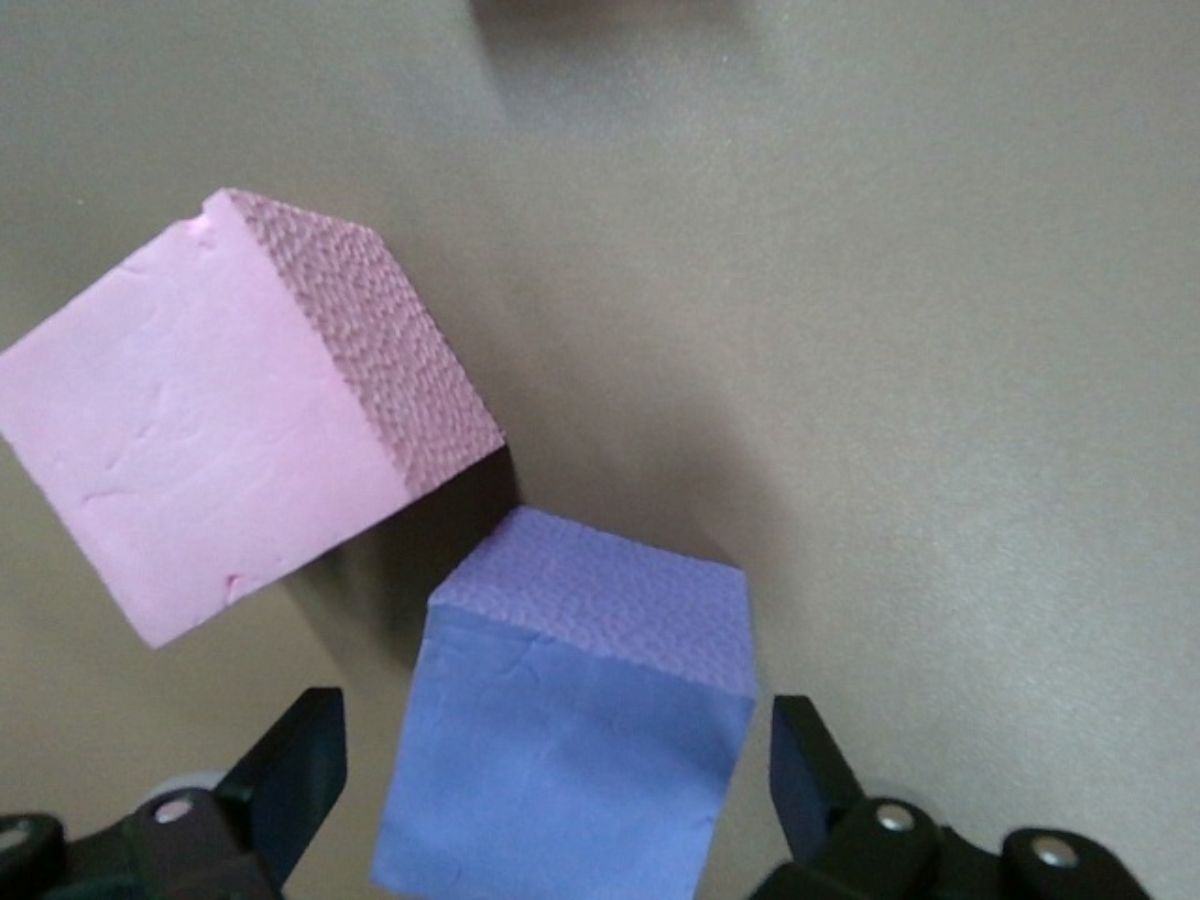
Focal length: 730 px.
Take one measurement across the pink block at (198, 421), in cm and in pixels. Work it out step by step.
Actual span ≈ 8.2 cm
Edges: (57, 511), (409, 287)
Apparent span = sqrt((409 - 57)^2 + (511 - 287)^2) = 417 px
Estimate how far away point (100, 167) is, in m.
0.181
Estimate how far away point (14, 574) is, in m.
0.207
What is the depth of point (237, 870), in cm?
8.5
